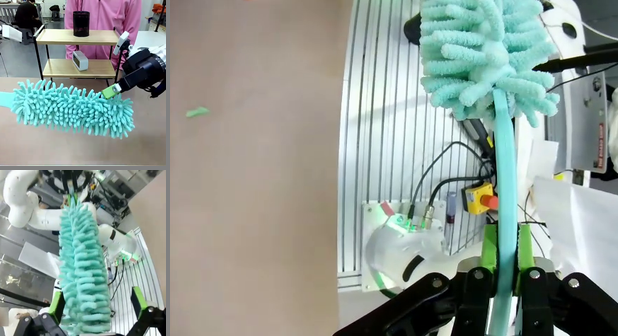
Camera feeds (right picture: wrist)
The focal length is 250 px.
the green scrap at pixel (196, 110) z distance from camera - 0.288 m
closer to camera (the spot at (593, 190) vs the spot at (405, 67)) - the spot at (593, 190)
farther-by the spot at (485, 159) vs the spot at (240, 147) - 0.307 m
depth offset the spot at (582, 252) relative to the spot at (293, 40) - 0.069 m
camera depth of the spot at (221, 299) - 0.312 m
line length the spot at (293, 40) to the green scrap at pixel (196, 110) - 0.183 m
the spot at (593, 190) to the spot at (582, 252) dist - 0.144 m
